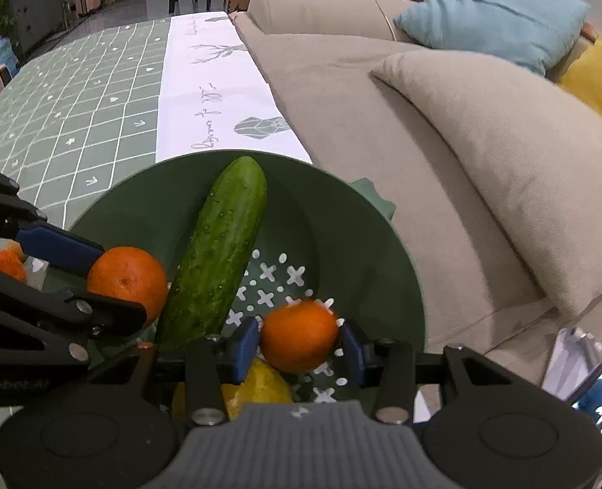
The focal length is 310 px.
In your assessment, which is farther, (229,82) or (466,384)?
(229,82)

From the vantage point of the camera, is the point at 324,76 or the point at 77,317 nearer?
the point at 77,317

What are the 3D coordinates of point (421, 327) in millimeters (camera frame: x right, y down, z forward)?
(55, 37, 131)

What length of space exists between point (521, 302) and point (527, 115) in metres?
0.207

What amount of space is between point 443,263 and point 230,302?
0.189 metres

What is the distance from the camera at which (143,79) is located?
0.399m

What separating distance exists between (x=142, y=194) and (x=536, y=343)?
0.340 meters

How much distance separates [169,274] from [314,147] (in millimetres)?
197

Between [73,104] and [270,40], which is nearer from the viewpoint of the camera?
[73,104]

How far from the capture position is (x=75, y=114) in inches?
13.26

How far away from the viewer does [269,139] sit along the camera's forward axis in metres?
0.322

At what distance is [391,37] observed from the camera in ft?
2.211

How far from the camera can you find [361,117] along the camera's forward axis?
366 mm

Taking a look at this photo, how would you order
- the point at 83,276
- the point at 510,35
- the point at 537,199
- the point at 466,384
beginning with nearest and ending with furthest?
the point at 466,384 → the point at 83,276 → the point at 537,199 → the point at 510,35

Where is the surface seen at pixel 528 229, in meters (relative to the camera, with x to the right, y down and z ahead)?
(0.198, -0.014, 0.221)

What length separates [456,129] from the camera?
0.969 ft

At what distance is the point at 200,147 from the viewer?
0.305 meters

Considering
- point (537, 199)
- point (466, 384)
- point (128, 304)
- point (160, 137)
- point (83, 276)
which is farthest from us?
point (160, 137)

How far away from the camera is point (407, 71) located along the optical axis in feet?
1.185

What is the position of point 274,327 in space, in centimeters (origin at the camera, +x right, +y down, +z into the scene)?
(-1.1, 3.5, 13.0)

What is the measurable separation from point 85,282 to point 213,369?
12.3 centimetres

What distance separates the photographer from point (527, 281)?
25.8cm

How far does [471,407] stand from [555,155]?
30.9 cm
